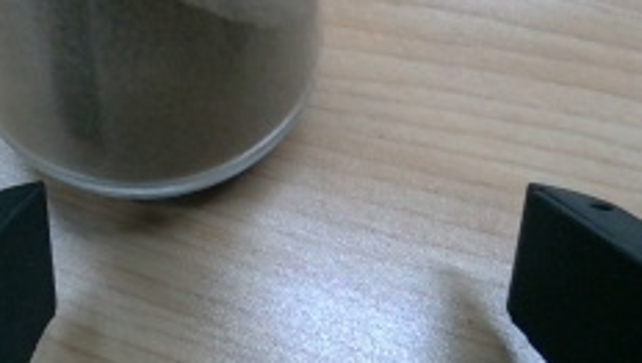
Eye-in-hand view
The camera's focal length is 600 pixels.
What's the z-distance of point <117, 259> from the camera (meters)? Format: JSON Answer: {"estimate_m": 0.126}
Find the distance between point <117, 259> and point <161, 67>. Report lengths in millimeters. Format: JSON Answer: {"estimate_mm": 49}
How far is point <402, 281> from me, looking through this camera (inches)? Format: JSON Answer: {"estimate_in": 5.3}
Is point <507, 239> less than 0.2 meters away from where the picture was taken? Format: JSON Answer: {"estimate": true}
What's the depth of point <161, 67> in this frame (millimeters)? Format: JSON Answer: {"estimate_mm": 98}
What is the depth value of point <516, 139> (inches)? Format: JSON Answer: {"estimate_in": 6.2}
